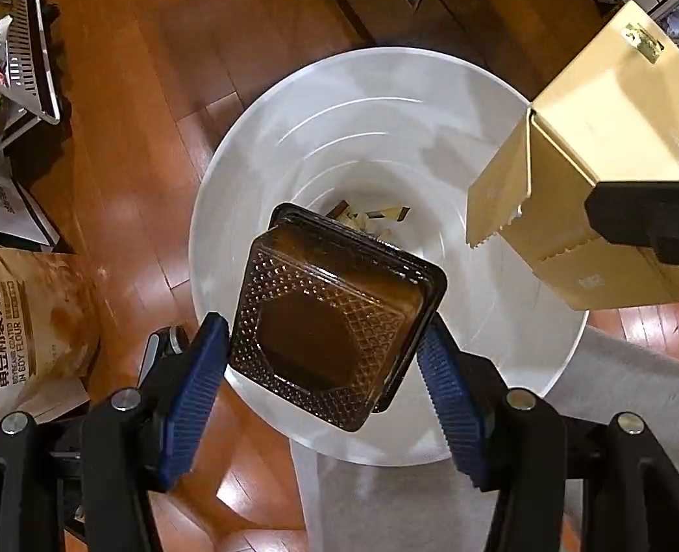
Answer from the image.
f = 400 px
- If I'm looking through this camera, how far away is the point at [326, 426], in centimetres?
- Around 24.8 centimetres
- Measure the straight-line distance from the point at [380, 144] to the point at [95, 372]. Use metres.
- Around 0.732 metres
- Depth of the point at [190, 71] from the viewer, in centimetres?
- Around 71.7 centimetres
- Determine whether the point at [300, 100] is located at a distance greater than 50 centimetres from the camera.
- No
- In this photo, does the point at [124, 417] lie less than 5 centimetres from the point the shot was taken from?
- No
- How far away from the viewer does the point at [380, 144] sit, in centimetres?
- Around 36.3 centimetres
